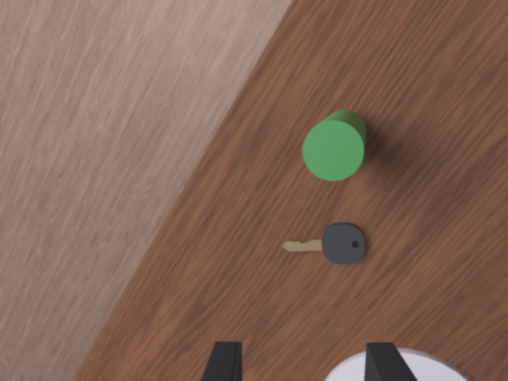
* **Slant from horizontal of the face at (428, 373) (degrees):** 0
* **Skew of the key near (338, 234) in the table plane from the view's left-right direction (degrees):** 8
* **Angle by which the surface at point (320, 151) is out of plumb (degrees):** 90
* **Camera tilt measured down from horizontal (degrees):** 69
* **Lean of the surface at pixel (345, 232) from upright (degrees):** 90
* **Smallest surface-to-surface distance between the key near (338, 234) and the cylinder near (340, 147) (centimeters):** 3.6
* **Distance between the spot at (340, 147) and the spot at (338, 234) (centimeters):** 8.1
